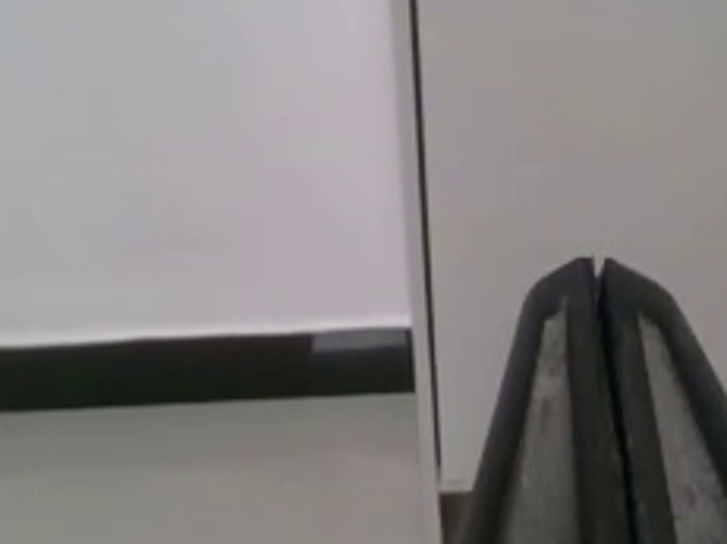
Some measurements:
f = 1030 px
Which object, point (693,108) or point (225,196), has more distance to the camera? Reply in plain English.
Point (225,196) is more distant.
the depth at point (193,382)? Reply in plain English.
The camera is 783 millimetres from point (193,382).
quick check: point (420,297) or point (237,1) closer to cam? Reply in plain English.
It's point (420,297).
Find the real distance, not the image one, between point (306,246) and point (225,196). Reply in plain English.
Best guess: 65 millimetres.
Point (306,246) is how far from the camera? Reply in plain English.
About 735 millimetres.
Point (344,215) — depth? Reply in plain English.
Its depth is about 721 millimetres.
